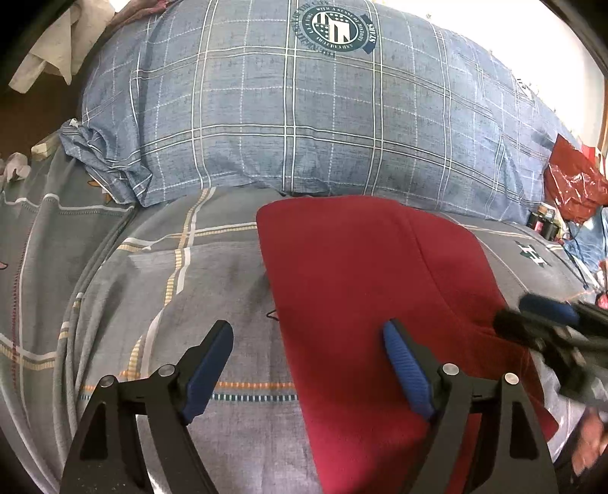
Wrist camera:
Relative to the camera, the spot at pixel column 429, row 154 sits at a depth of 38.9 cm.
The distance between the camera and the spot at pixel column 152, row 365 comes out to 14.3 cm.
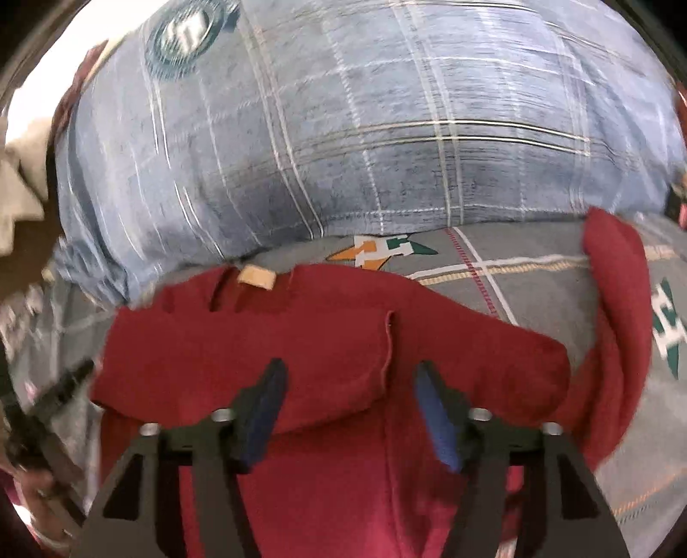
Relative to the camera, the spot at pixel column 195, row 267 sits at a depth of 33.8 cm.
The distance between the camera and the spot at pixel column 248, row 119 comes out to 22.7 cm.
